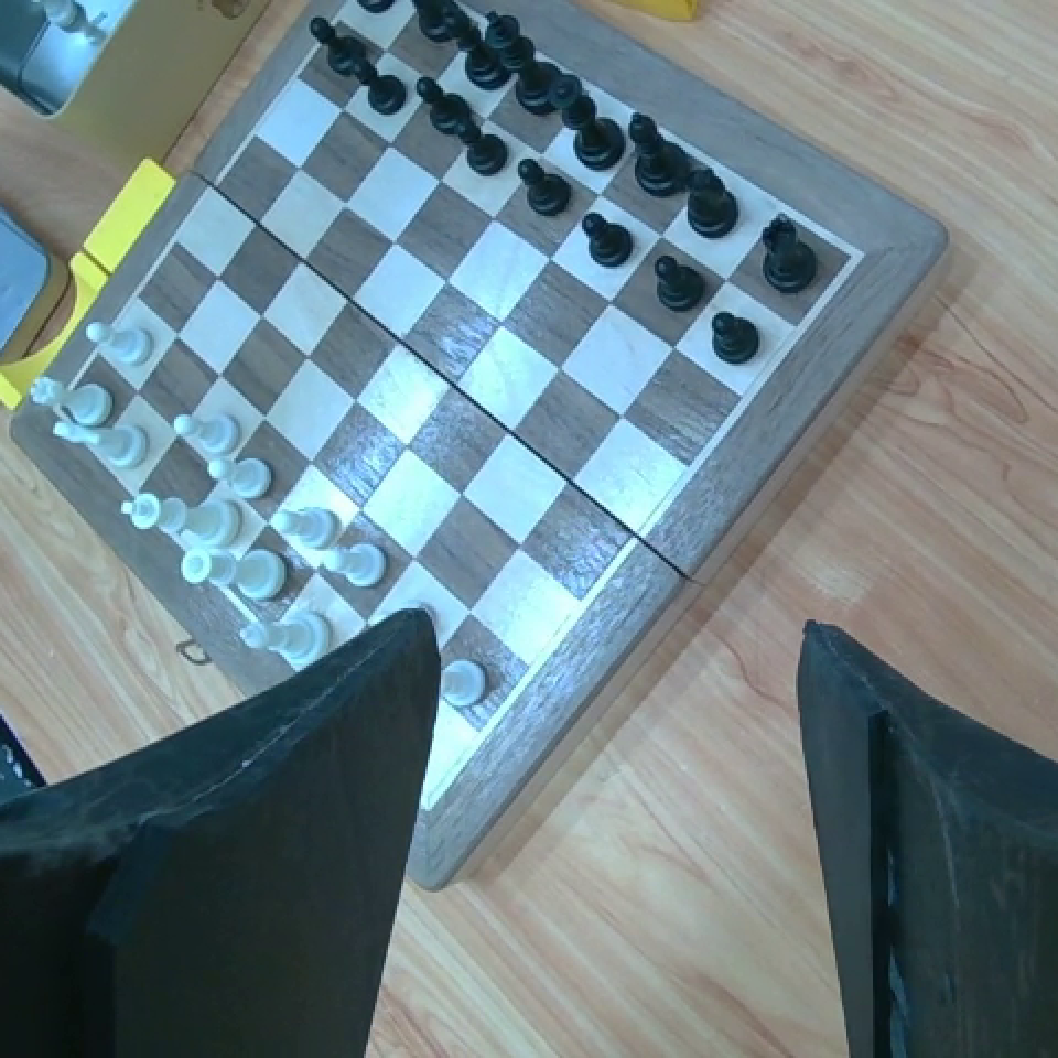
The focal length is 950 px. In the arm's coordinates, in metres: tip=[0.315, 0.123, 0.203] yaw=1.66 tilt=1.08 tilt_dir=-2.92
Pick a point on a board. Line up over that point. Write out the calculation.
Board: pixel (463, 380)
Where the gripper would land: (777, 673)
Error right in the image ≈ -0.110 m
Error up in the image ≈ 0.108 m
Image right, in the arm's axes = (cos(yaw), sin(yaw)) = (cos(1.66), sin(1.66)) = (-0.089, 0.996)
Image up, in the arm's axes = (-sin(yaw), cos(yaw)) = (-0.996, -0.089)
Move = error right × image right + error up × image up = -0.110 × (-0.089, 0.996) + 0.108 × (-0.996, -0.089) = (-0.098, -0.119) m
New position = tip + move = (0.315, 0.123) + (-0.098, -0.119) = (0.217, 0.004) m
Length of the move = √((-0.098)² + (-0.119)²) = 0.154 m
Lined up before the move (within 0.02 m)? 0.154 ≥ 0.02, so no
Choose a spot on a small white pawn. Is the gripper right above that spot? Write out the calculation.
Small white pawn: pixel (294, 638)
Where the gripper would land: (777, 673)
Error right in the image ≈ -0.179 m
Error up in the image ≈ 0.014 m
Image right, in the arm's axes = (cos(yaw), sin(yaw)) = (cos(1.66), sin(1.66)) = (-0.089, 0.996)
Image up, in the arm's axes = (-sin(yaw), cos(yaw)) = (-0.996, -0.089)
Move = error right × image right + error up × image up = -0.179 × (-0.089, 0.996) + 0.014 × (-0.996, -0.089) = (0.002, -0.180) m
New position = tip + move = (0.315, 0.123) + (0.002, -0.180) = (0.317, -0.057) m
Length of the move = √(0.002² + (-0.180)²) = 0.180 m
Lined up (within 0.02 m)? 0.180 ≥ 0.02, so no
